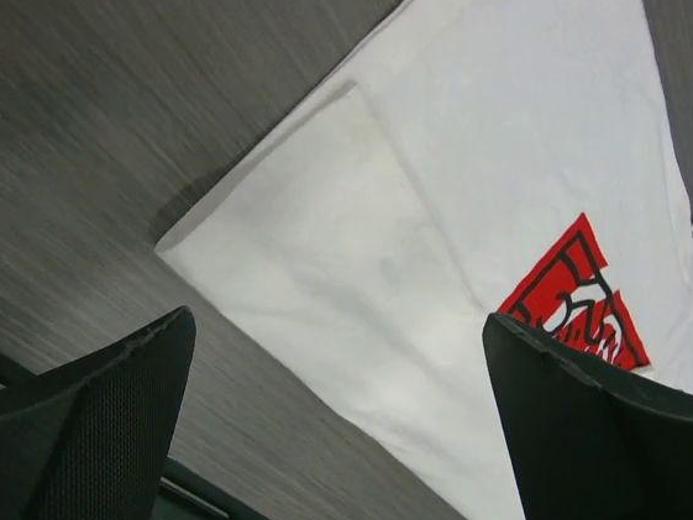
1. Find the depth of point (600, 398).
approx. 0.083 meters
2. Given 0.2 meters, is point (56, 462) nearer the camera than that? Reply YES or NO.
YES
3. Point (663, 392): more than 0.18 meters from the lens or not? Reply YES or NO.
NO
4. how much further back is point (425, 498) compared to point (121, 476)
approx. 0.303 meters
5. Determine whether point (269, 374) is positioned at a distance of less than 0.45 meters from the camera. Reply YES or NO.
YES
6. How far from the camera would you say point (208, 246) is?
approx. 0.256 meters
